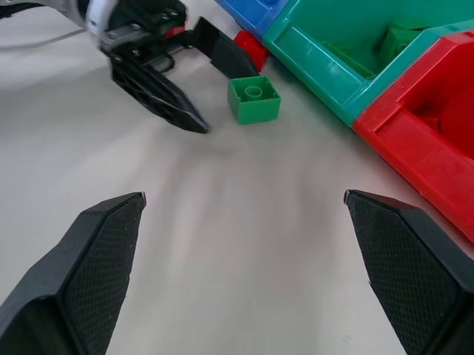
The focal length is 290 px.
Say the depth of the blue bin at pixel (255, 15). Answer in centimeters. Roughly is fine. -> 25 cm
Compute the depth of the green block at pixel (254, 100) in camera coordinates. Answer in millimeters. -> 212 mm
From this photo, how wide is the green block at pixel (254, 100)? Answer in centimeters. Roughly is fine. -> 4 cm
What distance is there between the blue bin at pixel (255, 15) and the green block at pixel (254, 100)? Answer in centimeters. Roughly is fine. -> 10 cm
